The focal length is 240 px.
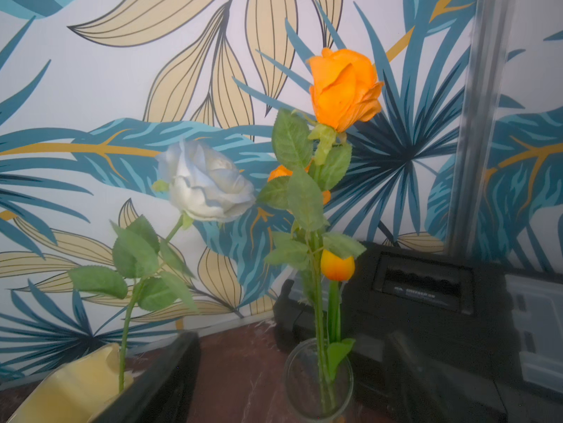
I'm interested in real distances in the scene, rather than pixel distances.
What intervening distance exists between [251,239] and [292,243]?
0.884ft

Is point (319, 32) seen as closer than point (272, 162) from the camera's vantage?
Yes

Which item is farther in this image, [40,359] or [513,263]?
[40,359]

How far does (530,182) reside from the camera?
35.0 cm

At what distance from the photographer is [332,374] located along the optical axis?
0.278 m

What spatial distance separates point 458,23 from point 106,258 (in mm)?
734

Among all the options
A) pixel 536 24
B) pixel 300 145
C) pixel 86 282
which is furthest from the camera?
pixel 536 24

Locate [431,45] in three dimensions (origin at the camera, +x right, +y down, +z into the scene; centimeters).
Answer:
(23.2, -24.0, 35.5)

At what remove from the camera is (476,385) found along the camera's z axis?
9.37 inches

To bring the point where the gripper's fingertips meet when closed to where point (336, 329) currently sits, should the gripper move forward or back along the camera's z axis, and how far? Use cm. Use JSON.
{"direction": "forward", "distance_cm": 15.8}

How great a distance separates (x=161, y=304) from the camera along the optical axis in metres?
0.255

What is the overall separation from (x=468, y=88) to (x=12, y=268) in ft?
2.953

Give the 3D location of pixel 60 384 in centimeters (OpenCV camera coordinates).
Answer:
(-28.7, 21.0, 32.2)

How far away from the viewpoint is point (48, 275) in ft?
1.657

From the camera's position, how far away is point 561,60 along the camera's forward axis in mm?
276

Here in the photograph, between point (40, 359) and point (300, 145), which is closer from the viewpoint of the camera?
point (300, 145)

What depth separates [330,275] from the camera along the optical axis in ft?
0.783

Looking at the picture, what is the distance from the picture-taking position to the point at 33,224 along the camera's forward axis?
45.0 centimetres

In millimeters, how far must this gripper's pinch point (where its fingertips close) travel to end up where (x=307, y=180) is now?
146

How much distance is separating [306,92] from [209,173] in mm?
268

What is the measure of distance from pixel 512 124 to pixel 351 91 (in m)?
0.337

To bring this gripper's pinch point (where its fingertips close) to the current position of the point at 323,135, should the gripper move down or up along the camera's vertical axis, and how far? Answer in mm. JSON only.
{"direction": "up", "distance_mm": 115}

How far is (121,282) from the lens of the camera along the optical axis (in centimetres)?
25.0

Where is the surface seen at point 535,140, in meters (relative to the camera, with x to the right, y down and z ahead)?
(0.369, -0.095, 0.329)

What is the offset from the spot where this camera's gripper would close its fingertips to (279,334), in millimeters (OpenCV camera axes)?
(-7, 134, 287)

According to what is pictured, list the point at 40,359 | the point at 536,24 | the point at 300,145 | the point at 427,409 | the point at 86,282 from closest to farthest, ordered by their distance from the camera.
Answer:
the point at 427,409 → the point at 300,145 → the point at 86,282 → the point at 536,24 → the point at 40,359

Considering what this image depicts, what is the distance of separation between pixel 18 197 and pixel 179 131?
30.5cm
